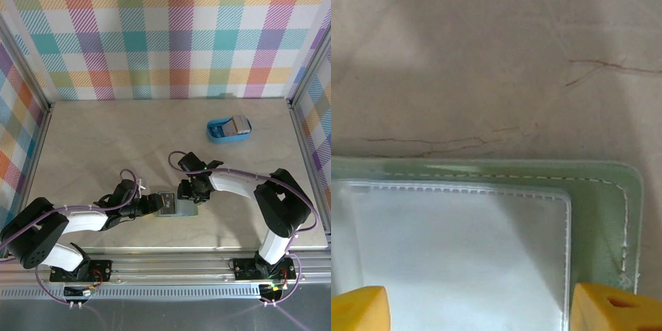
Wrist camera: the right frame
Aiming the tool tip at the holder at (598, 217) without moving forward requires 2.8cm to the right and 2.0cm up.
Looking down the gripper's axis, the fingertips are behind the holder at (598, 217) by 0.9cm.
